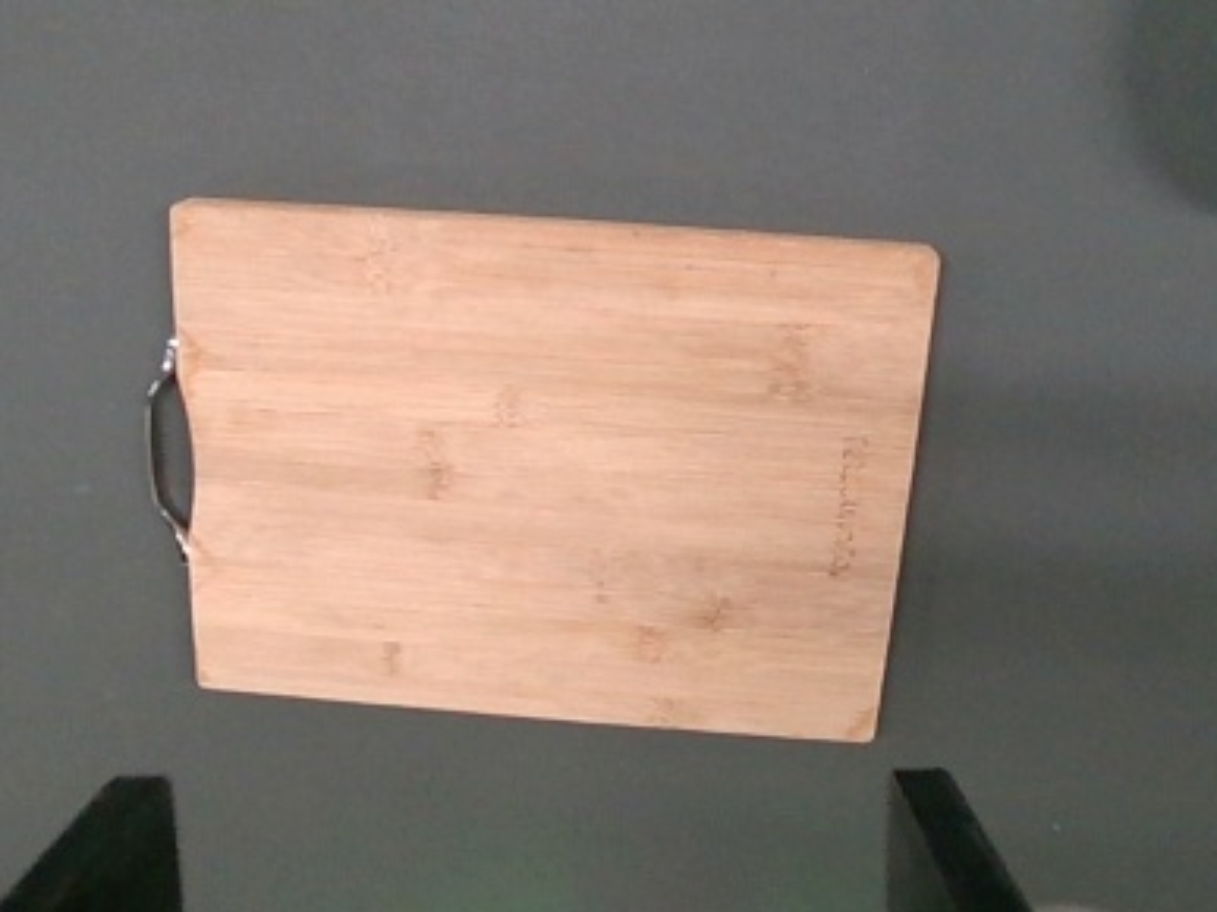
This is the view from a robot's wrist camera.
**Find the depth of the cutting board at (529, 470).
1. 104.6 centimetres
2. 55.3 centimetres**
2. 55.3 centimetres

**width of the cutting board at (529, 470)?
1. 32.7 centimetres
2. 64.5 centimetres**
1. 32.7 centimetres

